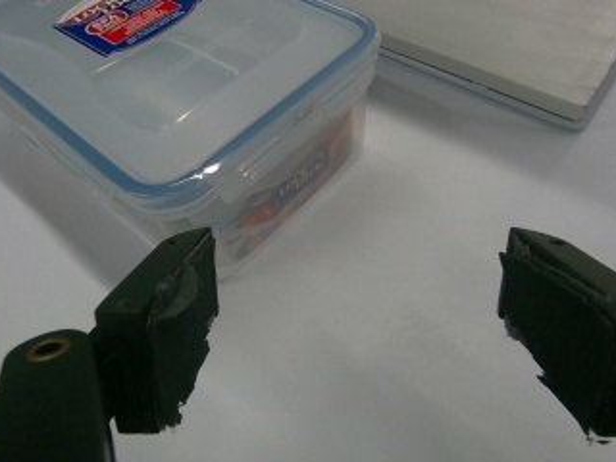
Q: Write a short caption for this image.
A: A robot gripper hovers over a white table near a clear lidded food container.
Q: When you look at this photo, can you tell me which of the two, the point at (x=154, y=106) or the spot at pixel (x=453, y=282), is positioned farther away from the camera that took it?
A: The spot at pixel (x=453, y=282)
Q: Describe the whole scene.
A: Two dark, worn gripper fingers reach in from the lower left and right over a white surface. A clear plastic container with a blue-edged lid sits at the upper left, and part of a pale, flat object shows at the upper right.
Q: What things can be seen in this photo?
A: A clear plastic container with a blue-edged lid, a pale flat object, a white surface and two dark gripper fingers.
Q: how much deeper in the frame is the spot at pixel (x=389, y=272) than the spot at pixel (x=262, y=156)
Roughly is fine. Don't use digits.
A: Four centimetres
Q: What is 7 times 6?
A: It's 42.
